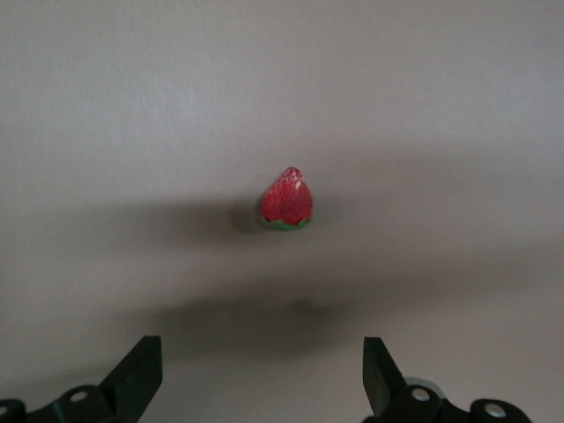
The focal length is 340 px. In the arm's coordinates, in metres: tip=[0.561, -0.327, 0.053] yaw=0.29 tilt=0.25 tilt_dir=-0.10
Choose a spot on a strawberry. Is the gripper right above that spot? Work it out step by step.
Strawberry: pixel (286, 204)
Going straight down, the gripper lands at: (247, 295)
Gap right in the image ~ 0.026 m
Gap up in the image ~ 0.059 m
Image right, in the arm's axes = (cos(yaw), sin(yaw)) = (cos(0.29), sin(0.29)) = (0.958, 0.286)
Image up, in the arm's axes = (-sin(yaw), cos(yaw)) = (-0.286, 0.958)
Move = gap right * image right + gap up * image up = 0.026 * (0.958, 0.286) + 0.059 * (-0.286, 0.958) = (0.008, 0.064) m
New position = tip + move = (0.561, -0.327) + (0.008, 0.064) = (0.569, -0.263) m
Distance to move = sqrt(0.008**2 + 0.064**2) = 0.064 m
Lined up (within 0.02 m)? 0.064 >= 0.02, so no
